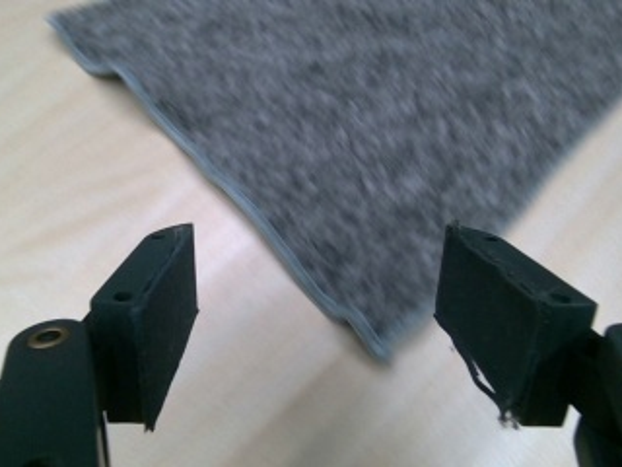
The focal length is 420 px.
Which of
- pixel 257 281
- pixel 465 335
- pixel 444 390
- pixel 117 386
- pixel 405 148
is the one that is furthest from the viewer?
pixel 405 148

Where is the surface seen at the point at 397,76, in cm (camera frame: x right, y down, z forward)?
(4.3, -7.8, 21.4)

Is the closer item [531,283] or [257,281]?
[531,283]

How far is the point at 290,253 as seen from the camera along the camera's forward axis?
6.54 inches

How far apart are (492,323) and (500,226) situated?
101 millimetres

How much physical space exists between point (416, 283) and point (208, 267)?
81 mm

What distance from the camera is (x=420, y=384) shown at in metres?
0.144

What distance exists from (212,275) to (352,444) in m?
0.079

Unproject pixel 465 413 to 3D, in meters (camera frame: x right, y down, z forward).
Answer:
(0.050, 0.058, 0.140)

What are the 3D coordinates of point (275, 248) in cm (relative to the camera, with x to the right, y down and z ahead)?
(-1.5, 0.6, 16.8)

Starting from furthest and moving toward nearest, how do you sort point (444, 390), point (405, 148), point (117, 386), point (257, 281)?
point (405, 148)
point (257, 281)
point (444, 390)
point (117, 386)

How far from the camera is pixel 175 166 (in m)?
0.192

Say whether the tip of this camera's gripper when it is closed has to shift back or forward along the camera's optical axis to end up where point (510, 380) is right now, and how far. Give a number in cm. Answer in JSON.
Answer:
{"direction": "back", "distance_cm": 3.7}

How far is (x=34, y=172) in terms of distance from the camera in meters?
0.192

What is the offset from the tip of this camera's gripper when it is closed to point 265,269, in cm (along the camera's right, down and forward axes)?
(-2.0, 0.7, 5.2)

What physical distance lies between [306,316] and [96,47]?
20.1cm

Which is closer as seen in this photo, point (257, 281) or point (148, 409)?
point (148, 409)

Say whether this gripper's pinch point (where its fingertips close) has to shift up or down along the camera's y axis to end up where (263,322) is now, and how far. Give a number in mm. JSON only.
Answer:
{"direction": "down", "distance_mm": 25}

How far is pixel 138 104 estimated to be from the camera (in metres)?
0.213

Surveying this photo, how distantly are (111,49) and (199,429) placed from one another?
21.1 centimetres

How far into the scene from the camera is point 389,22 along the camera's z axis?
9.27 inches

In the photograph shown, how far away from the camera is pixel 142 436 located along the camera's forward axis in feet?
0.448

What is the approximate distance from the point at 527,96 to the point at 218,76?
0.502ft

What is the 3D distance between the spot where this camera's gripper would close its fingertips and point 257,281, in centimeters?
5.6

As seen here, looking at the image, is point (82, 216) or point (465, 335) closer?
point (465, 335)

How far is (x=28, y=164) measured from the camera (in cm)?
19.4

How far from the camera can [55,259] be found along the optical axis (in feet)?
0.555
